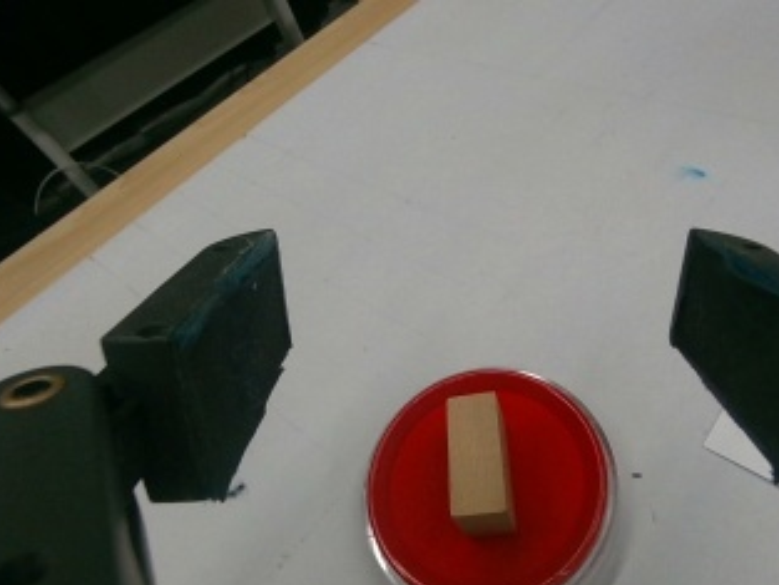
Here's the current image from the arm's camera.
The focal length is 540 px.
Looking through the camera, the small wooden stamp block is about 14.7 centimetres away.
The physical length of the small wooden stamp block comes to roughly 3.9 centimetres.
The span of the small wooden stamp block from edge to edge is 1.6 centimetres.
